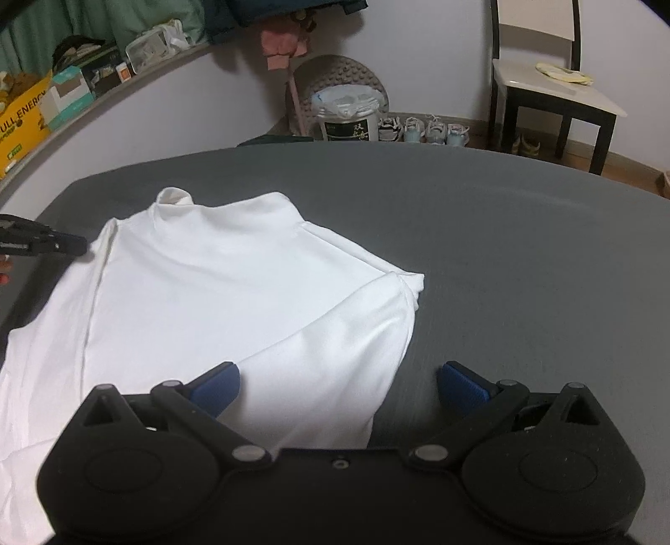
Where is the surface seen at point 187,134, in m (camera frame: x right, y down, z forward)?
(-0.539, -0.552, 0.891)

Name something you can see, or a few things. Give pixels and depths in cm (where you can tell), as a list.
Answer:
- yellow box (22,125)
- single white shirt (217,294): 20.0 cm

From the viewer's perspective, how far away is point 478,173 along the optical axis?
262 millimetres

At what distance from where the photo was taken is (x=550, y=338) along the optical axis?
15.7 centimetres

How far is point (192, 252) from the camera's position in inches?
8.91

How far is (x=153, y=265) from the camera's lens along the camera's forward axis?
23.2cm

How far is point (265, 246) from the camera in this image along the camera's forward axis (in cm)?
21.1

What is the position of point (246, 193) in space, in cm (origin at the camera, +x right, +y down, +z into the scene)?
(-9.5, -9.9, 29.2)

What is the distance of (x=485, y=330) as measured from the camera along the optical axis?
16.7 cm

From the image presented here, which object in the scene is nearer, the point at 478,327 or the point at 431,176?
the point at 478,327

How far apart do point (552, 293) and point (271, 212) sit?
203 millimetres

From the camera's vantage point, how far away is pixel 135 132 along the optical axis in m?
0.688

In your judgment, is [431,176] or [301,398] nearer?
[301,398]

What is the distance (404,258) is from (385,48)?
4.163ft

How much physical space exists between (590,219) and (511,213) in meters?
0.086

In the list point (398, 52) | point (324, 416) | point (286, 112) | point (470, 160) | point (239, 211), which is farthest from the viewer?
point (286, 112)

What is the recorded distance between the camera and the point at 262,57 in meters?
1.088

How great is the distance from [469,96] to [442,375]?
4.465 ft
